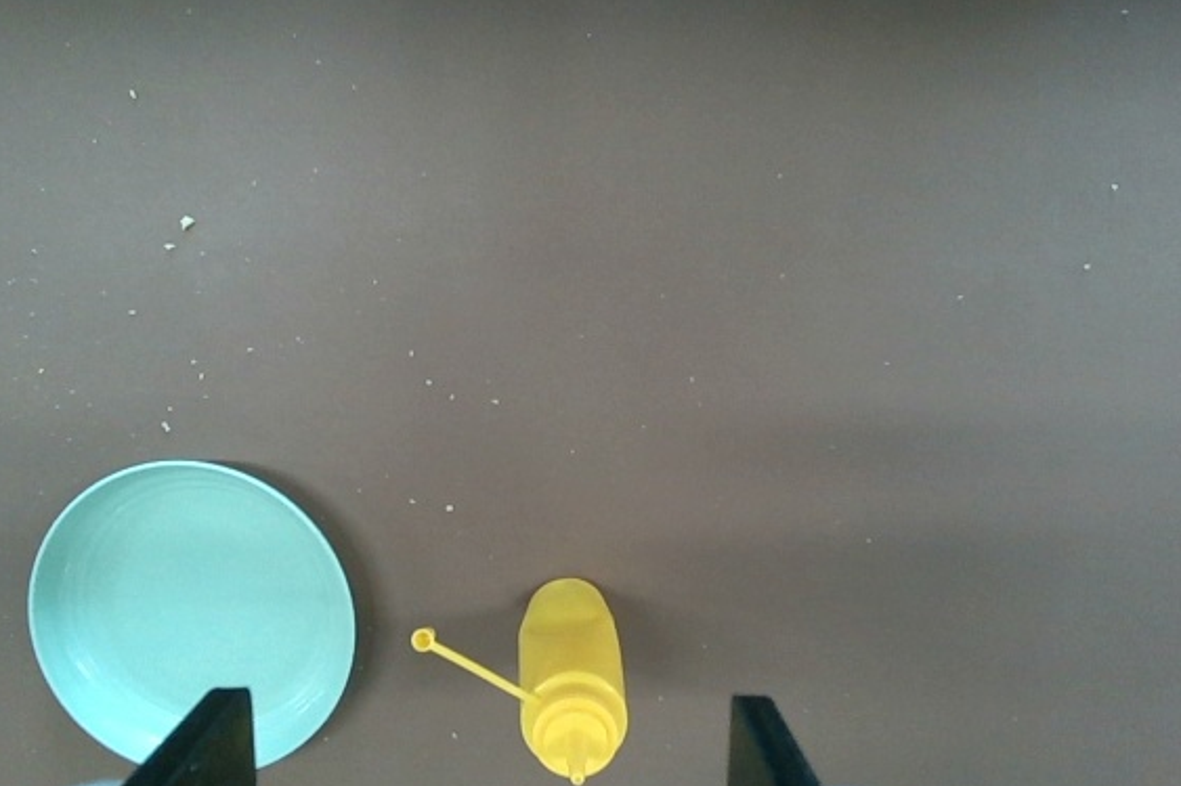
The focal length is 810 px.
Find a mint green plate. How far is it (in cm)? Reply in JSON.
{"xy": [181, 583], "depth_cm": 50.1}
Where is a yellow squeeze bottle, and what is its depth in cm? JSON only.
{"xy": [573, 694], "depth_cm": 34.8}
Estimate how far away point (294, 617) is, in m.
0.501
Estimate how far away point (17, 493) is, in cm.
50.3
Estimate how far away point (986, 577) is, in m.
0.487
